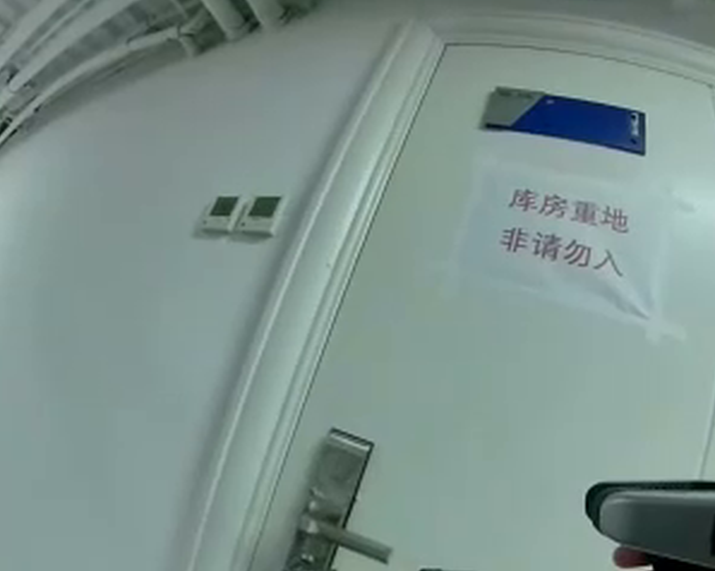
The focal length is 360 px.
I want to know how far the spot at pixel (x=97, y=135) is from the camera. 135.2 centimeters
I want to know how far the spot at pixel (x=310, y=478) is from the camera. 46.8 centimeters
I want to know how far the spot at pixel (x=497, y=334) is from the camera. 48.2 centimeters
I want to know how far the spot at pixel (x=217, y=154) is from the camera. 89.2 centimeters
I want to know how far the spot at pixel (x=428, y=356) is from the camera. 50.1 centimeters
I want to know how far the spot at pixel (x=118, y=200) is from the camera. 101.0 centimeters
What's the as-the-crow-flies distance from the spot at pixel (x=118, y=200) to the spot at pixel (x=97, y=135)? 62.0 centimeters
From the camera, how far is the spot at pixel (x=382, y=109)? 73.7 centimeters
